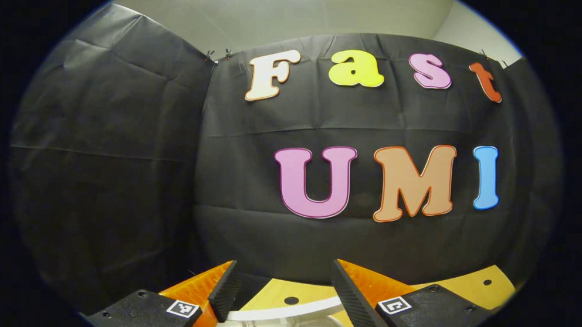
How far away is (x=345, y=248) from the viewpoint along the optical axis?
609 mm

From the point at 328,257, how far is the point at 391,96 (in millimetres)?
746

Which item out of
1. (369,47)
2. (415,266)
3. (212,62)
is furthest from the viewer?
(212,62)

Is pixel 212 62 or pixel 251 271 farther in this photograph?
pixel 212 62

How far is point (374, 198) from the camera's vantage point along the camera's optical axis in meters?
0.604

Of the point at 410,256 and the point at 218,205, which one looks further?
the point at 218,205

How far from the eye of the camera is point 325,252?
62.6cm

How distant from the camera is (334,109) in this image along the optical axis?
675 millimetres

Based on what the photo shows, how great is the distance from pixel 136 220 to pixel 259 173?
0.514 meters

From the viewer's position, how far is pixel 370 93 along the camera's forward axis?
631 mm

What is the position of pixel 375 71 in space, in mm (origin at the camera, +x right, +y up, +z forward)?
(351, 436, 627)

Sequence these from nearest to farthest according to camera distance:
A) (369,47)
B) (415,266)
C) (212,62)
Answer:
(415,266), (369,47), (212,62)

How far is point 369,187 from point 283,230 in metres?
0.374

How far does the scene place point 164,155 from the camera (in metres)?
0.591

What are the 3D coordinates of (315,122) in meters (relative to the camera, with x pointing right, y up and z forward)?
(0.094, 0.181, 0.694)

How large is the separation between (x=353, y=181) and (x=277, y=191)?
11.34 inches

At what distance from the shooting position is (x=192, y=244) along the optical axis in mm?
692

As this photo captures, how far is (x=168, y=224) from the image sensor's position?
1.880 feet

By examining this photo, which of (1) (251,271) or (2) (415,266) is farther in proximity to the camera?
(1) (251,271)

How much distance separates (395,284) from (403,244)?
2.104 feet

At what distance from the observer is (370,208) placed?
0.604m

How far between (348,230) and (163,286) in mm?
777

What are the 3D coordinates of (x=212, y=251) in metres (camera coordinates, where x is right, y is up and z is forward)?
(-0.379, -0.480, 0.742)
